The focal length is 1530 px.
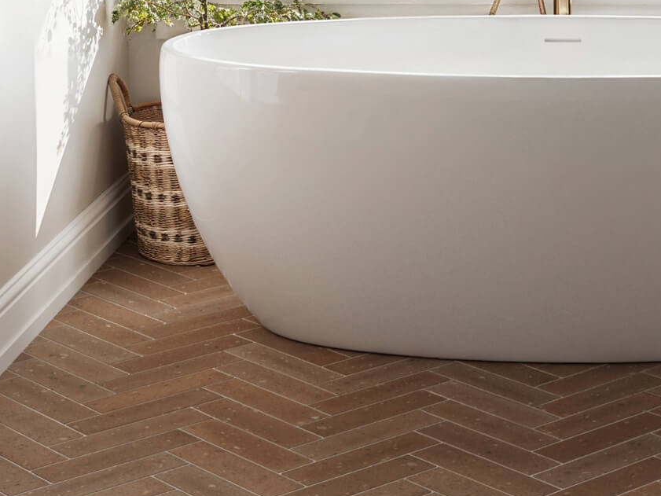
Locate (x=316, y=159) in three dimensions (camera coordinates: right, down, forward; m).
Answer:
(-0.02, -0.16, 2.75)

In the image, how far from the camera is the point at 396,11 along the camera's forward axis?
3879 mm

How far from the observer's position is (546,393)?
107 inches

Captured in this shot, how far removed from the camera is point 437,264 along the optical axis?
2.77 m

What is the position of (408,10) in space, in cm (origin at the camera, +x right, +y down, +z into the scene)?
(20, -60, 387)

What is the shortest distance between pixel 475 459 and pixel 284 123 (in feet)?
2.34

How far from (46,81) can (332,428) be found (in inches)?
43.7

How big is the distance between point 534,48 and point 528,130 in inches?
40.6

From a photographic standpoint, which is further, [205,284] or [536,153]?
[205,284]

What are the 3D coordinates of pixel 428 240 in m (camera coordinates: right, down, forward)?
(0.18, -0.01, 2.75)

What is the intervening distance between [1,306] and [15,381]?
15 cm

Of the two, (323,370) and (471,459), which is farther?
(323,370)

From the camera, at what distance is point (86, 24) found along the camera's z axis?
3.57 m

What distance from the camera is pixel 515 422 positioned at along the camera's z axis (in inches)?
102

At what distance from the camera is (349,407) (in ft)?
8.87

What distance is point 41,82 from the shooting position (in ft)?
10.6

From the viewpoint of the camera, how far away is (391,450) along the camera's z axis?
8.20 feet

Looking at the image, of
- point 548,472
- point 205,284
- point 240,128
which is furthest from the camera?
point 205,284

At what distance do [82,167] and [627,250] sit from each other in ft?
4.74

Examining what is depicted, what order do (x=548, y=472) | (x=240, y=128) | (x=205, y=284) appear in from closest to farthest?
(x=548, y=472) → (x=240, y=128) → (x=205, y=284)

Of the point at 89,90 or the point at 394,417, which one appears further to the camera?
the point at 89,90

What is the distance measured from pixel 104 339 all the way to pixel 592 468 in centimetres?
116

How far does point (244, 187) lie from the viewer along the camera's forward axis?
2.87 meters
